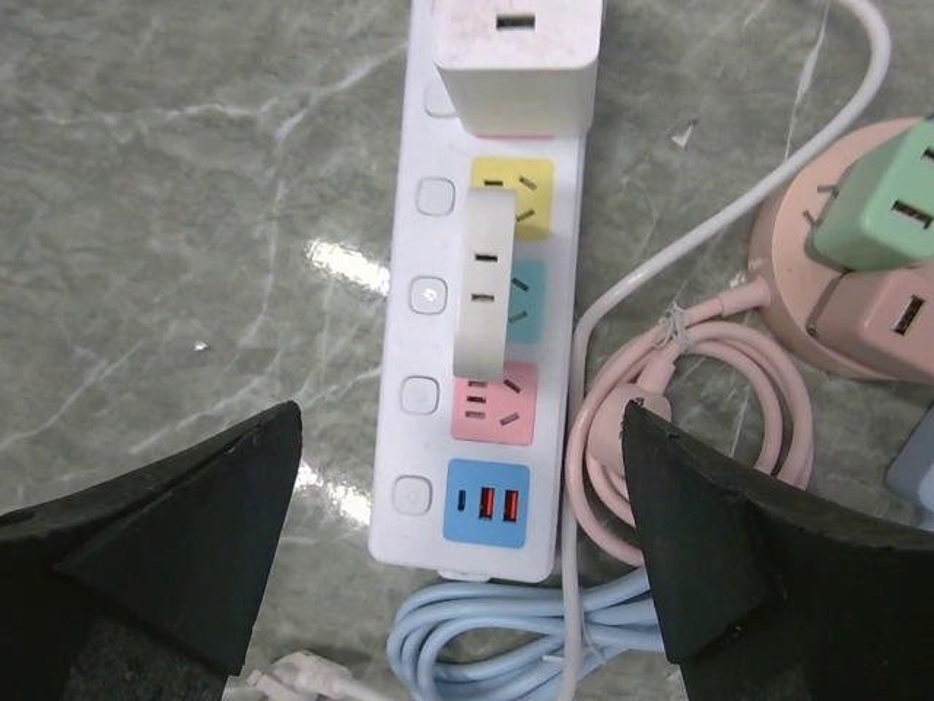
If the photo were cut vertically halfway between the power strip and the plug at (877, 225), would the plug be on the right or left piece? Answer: right
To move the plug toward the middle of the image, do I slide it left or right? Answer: left
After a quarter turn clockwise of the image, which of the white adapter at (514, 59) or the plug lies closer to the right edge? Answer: the white adapter
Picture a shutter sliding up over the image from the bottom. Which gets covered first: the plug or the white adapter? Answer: the plug
